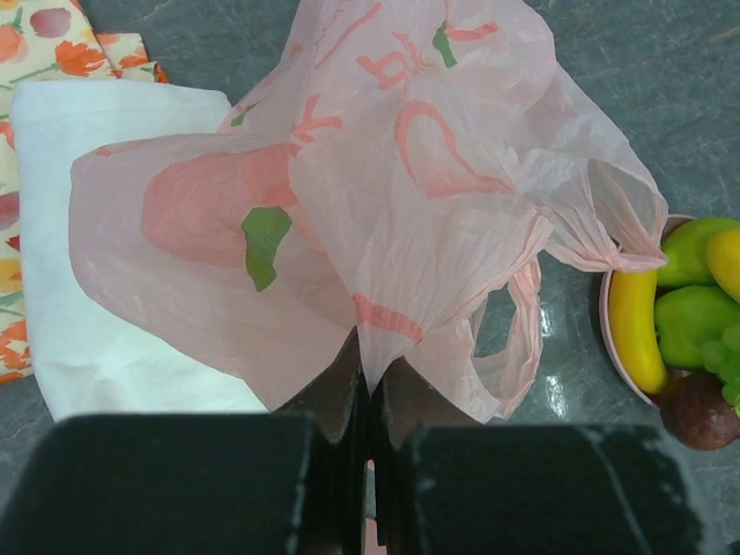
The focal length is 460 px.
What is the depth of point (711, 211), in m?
0.496
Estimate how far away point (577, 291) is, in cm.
43.7
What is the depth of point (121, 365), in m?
0.310
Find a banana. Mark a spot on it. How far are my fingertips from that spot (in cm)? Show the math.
Where the fingertips would meet: at (371, 336), depth ≈ 14.9 cm
Banana: at (633, 289), depth ≈ 40.6 cm
Forward = object depth - fingertip depth = 40.6 - 14.9 = 25.7 cm
Right of the fingertips ≈ 23.3 cm
Down from the fingertips ≈ -0.9 cm
Total distance = sqrt(forward^2 + right^2 + down^2) = sqrt(25.7^2 + 23.3^2 + (-0.9)^2) = 34.7 cm
